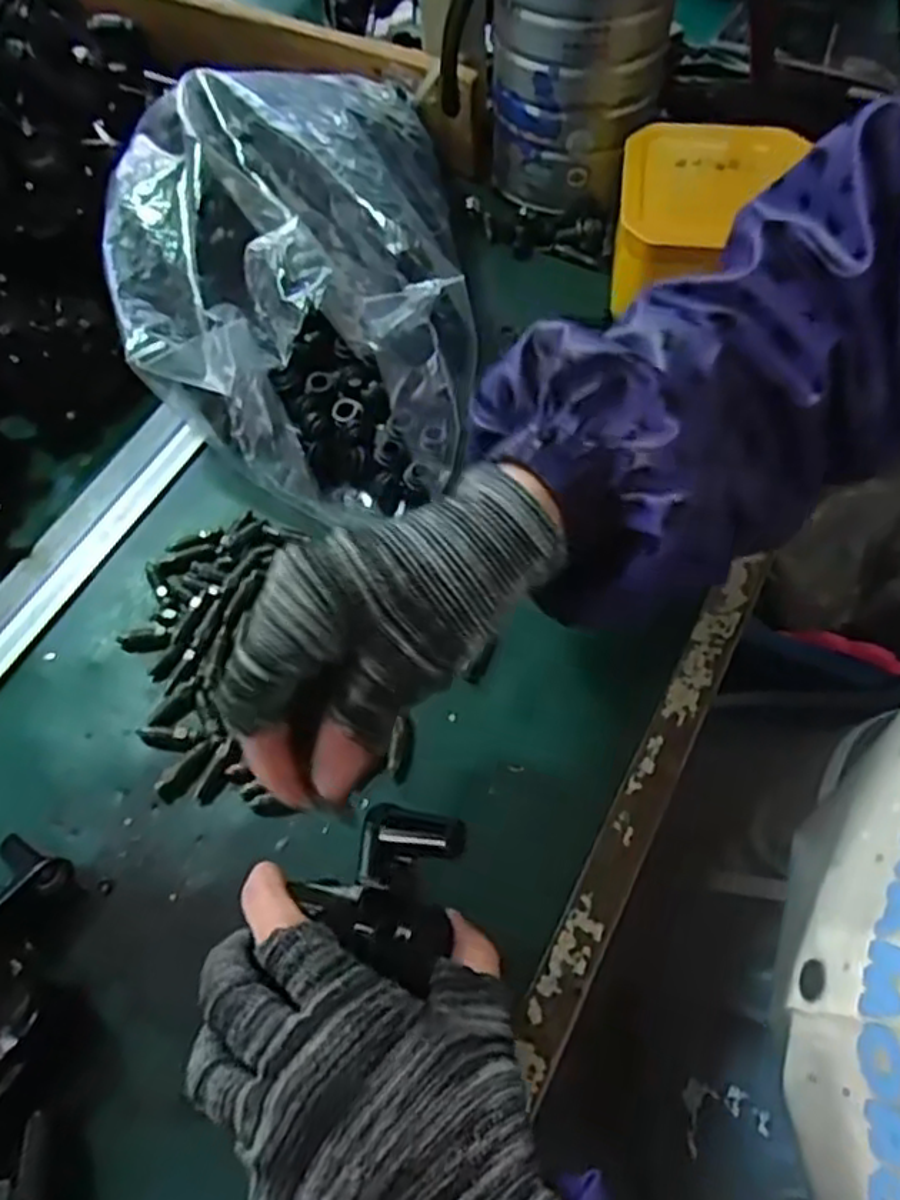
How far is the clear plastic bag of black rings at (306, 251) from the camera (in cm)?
44.0
